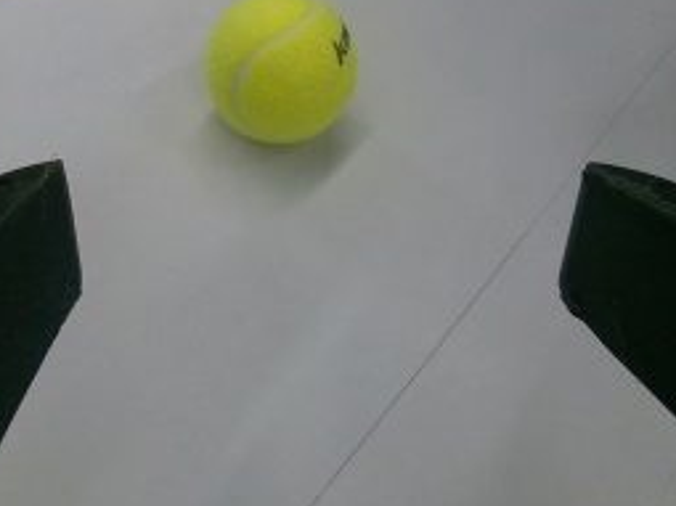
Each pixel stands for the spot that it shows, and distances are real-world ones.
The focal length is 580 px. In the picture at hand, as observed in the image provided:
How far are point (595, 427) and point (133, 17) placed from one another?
296 mm

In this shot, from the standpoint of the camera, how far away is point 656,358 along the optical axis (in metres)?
0.08

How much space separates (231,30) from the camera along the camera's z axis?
227 mm

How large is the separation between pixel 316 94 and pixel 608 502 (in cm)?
18.5

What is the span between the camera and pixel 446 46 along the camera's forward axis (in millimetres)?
329

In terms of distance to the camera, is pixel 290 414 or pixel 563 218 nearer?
pixel 290 414

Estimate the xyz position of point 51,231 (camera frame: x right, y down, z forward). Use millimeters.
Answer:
(-45, -3, 86)

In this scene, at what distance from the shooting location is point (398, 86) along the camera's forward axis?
30.6cm

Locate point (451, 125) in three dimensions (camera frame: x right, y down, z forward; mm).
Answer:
(57, -65, 297)

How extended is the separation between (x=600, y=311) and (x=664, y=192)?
20 millimetres

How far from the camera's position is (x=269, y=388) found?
8.41 inches

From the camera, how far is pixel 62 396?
199mm

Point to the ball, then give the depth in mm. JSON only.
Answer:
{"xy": [279, 62], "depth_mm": 223}

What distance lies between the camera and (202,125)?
272mm

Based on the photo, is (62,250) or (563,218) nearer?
(62,250)

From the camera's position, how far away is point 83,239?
232 millimetres

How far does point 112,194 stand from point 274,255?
77 millimetres

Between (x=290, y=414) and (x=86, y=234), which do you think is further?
(x=86, y=234)
